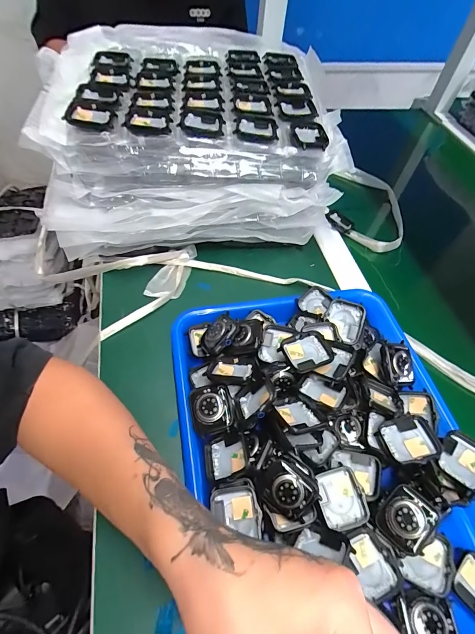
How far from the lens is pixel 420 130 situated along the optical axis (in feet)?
2.667

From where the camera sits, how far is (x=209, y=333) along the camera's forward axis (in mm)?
339

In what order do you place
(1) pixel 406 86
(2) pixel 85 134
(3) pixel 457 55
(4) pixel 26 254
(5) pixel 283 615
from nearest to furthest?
(5) pixel 283 615
(2) pixel 85 134
(3) pixel 457 55
(4) pixel 26 254
(1) pixel 406 86

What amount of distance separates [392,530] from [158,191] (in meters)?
0.396

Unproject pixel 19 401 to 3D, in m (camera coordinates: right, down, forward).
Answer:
(-0.172, 0.067, 0.258)

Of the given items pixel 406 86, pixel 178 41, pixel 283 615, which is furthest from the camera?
pixel 406 86

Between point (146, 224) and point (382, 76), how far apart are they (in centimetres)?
134.9

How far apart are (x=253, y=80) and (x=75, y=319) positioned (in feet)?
2.775

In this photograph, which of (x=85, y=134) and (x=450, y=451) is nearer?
(x=450, y=451)

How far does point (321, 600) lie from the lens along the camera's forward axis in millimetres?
148

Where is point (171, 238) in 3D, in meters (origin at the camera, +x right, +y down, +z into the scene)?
(-0.084, -0.100, 0.419)

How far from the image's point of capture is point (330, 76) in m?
1.176

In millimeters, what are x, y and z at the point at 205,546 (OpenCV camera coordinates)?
(-17, 120, 170)

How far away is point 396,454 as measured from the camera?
0.273 m

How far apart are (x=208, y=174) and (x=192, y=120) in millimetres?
56

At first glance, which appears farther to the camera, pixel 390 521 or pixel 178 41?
pixel 178 41

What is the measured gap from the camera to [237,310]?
1.193 ft

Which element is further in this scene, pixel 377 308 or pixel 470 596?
pixel 377 308

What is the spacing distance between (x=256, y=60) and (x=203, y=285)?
31.8 centimetres

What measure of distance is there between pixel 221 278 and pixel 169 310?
79mm

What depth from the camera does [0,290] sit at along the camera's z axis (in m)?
0.882

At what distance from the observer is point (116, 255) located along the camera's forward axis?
16.94 inches

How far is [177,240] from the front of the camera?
423mm
